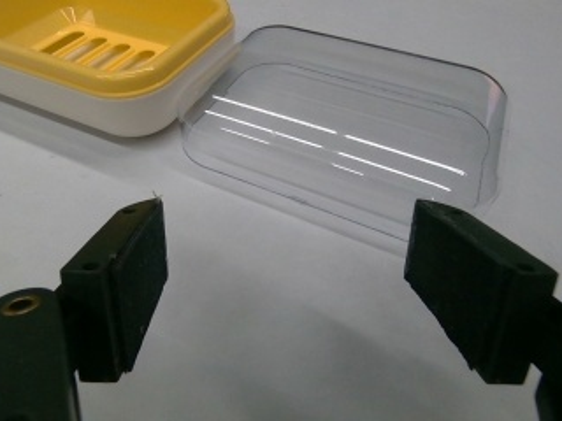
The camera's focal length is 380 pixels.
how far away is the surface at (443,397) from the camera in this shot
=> 11.2 centimeters.
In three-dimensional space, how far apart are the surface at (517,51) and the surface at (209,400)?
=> 26.2 centimeters.
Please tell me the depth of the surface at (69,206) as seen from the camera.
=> 14.9 centimeters.
